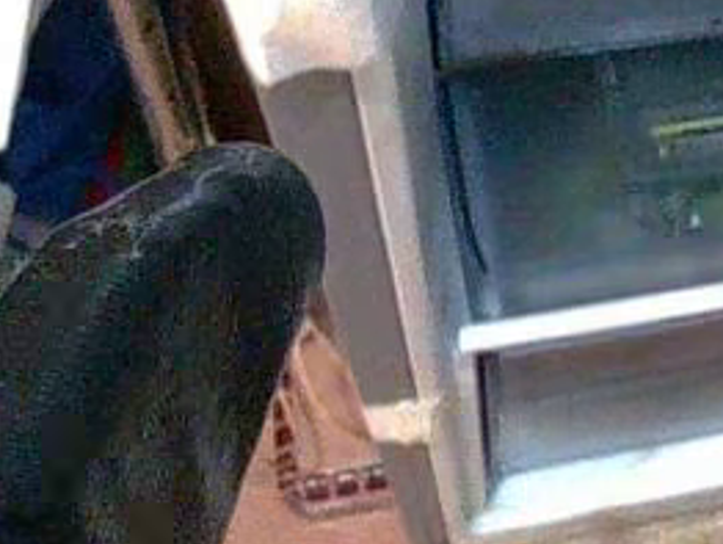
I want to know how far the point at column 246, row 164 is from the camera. About 10.0 cm.
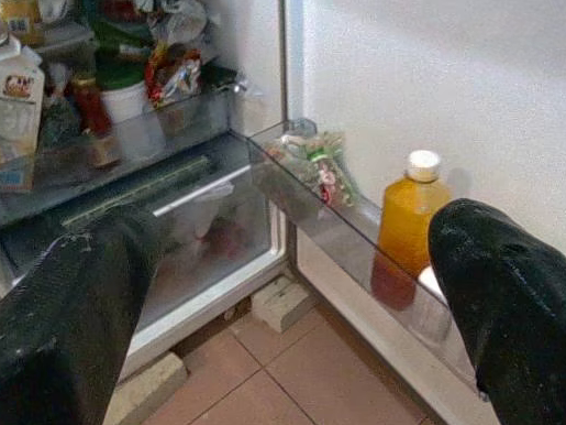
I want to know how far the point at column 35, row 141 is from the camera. About 64.2 cm.
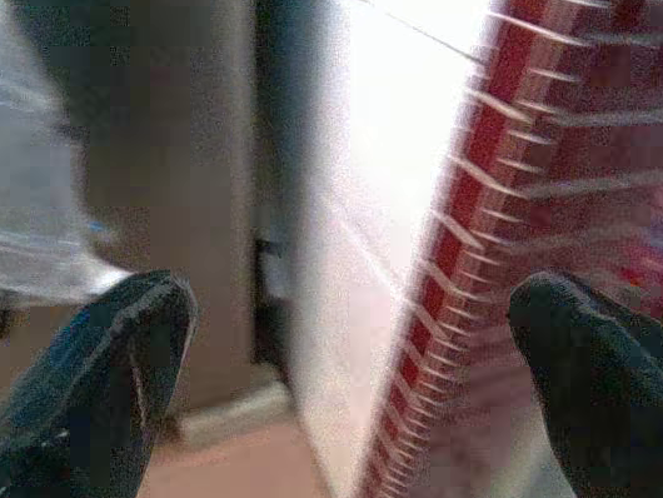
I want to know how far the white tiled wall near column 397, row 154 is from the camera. About 44.0 cm.
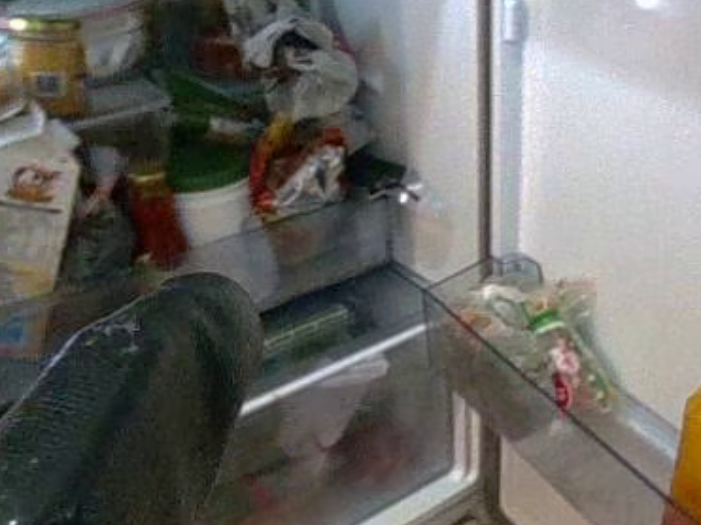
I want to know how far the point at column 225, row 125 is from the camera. About 77.2 cm.
